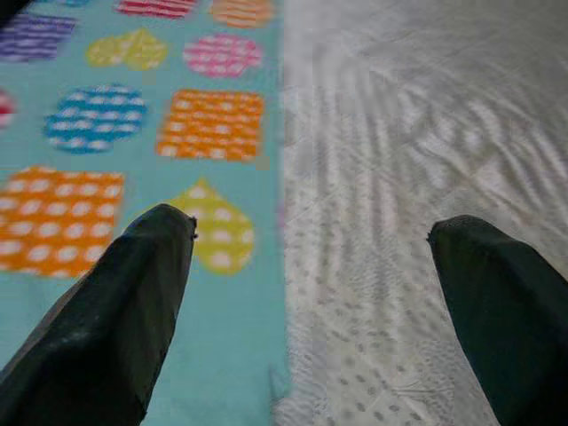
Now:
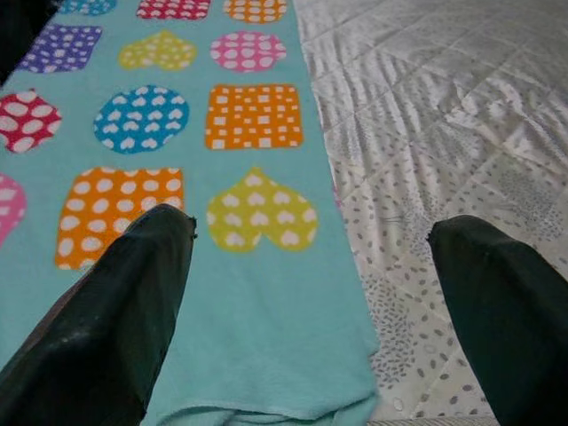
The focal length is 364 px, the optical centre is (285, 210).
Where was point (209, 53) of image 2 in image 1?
[181, 55]
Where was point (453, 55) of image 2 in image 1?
[436, 75]
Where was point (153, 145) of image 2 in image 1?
[101, 146]
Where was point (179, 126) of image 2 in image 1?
[133, 129]
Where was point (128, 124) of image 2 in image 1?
[79, 123]
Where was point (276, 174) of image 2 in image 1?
[222, 188]
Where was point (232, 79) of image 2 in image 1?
[198, 83]
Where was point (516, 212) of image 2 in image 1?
hidden
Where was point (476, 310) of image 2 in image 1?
on the gripper
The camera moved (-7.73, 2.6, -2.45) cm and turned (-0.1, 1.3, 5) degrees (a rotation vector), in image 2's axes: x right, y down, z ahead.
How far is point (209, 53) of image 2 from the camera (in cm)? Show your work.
Match in image 1: (181, 55)
Lens distortion: small
Without the rotation = (181, 55) rotated by (0.1, -1.3, -5) degrees = (159, 63)
Shift in x = 159 - 209 = -50 px
Pixels from centre = 159 - 285 = -126 px
Depth = (focal length * move right - pixels from centre * move ahead) / shift = (364 * (-7.73) - (-126) * (-2.45)) / (-50) = (-2813.72 - 308.7) / (-50) = -3122.42 / (-50) = 62.4 cm
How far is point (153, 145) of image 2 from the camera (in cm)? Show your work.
Match in image 1: (101, 146)
Lens distortion: small
Without the rotation = (101, 146) rotated by (0.1, -1.3, -5) degrees = (85, 161)
Shift in x = 85 - 153 = -68 px
Pixels from centre = 85 - 285 = -200 px
Depth = (focal length * move right - pixels from centre * move ahead) / shift = (364 * (-7.73) - (-200) * (-2.45)) / (-68) = (-2813.72 - 490) / (-68) = -3303.72 / (-68) = 48.6 cm
